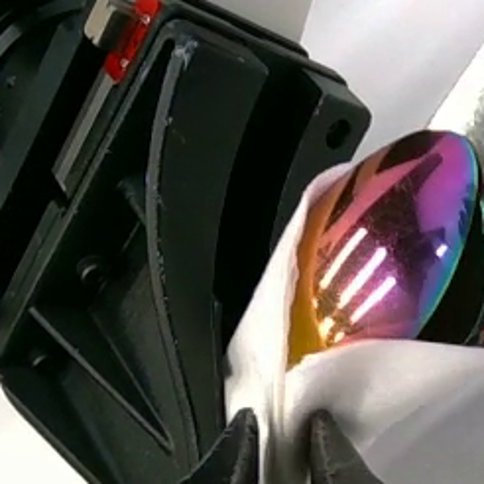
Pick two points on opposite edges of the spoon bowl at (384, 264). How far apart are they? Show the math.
Physical size ≈ 4.1 cm
Edges: (350, 341), (423, 133)
Size in pixels = √((423 − 350)² + (341 − 133)²) = 220 px
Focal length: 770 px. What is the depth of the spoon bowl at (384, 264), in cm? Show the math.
Depth = focal length × physical size / size in pixels = 770 × 4.1 / 220 = 14.3 cm
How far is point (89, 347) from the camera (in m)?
0.183
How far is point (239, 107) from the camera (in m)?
0.162
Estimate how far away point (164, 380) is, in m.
0.175
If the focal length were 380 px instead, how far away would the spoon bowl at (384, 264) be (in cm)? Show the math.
Depth = focal length × physical size / size in pixels = 380 × 4.1 / 220 = 7.1 cm
